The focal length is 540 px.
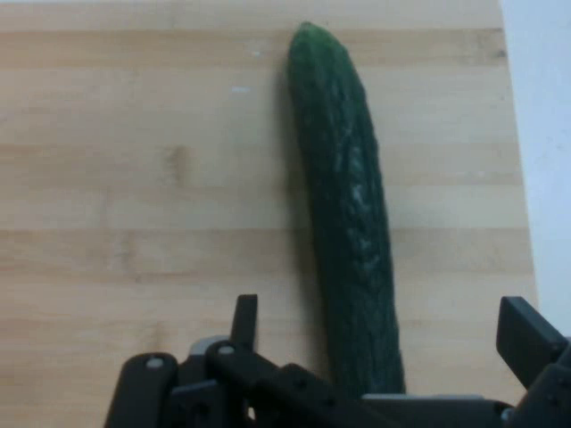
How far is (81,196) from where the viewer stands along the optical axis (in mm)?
292

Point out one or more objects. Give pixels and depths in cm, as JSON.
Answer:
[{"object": "board", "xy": [134, 179], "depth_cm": 29.4}, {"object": "cucumber", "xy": [347, 204], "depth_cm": 25.4}]

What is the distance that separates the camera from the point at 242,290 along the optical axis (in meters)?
0.28

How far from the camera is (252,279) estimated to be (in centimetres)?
28.2

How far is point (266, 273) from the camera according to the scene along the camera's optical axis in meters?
0.28

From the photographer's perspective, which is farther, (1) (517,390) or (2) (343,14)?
(2) (343,14)

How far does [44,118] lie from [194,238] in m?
0.11

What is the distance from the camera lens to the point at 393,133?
0.30 m

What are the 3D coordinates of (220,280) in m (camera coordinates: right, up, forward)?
(-0.034, -0.035, 0.281)

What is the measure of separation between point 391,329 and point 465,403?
145 millimetres

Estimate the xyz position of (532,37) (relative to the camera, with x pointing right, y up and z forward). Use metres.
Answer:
(0.146, 0.105, 0.322)

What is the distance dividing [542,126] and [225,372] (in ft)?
0.85

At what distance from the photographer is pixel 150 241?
286mm

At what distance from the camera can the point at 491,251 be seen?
0.28 metres

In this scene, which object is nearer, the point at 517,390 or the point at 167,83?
the point at 517,390

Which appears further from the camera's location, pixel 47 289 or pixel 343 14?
pixel 343 14

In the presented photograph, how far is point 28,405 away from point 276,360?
12.4 centimetres

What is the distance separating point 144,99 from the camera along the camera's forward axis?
30.4cm
